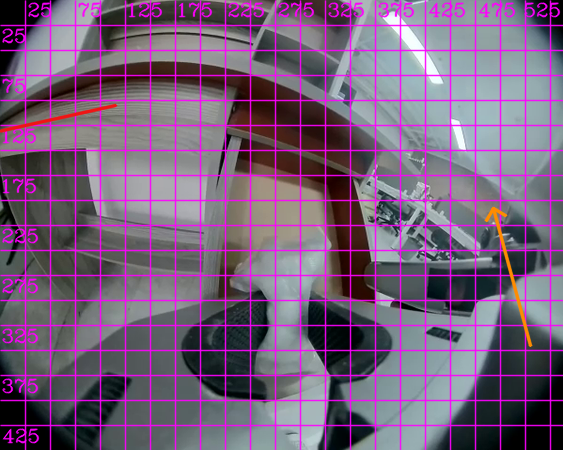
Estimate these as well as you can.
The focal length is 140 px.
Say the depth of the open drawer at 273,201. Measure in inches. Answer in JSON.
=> {"estimate_in": 7.6}
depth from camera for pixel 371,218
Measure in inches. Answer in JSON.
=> {"estimate_in": 105.2}
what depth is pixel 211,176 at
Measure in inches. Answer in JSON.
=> {"estimate_in": 5.7}
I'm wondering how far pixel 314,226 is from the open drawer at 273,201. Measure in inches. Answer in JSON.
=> {"estimate_in": 2.8}
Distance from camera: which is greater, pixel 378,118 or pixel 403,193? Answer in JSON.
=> {"estimate": "pixel 378,118"}
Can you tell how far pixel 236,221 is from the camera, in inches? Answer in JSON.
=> {"estimate_in": 6.4}
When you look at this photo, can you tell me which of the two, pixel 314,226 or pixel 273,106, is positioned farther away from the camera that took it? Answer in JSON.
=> {"estimate": "pixel 314,226"}
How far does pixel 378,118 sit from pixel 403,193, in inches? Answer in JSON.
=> {"estimate_in": 115.6}
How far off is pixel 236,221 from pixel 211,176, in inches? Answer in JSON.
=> {"estimate_in": 2.3}
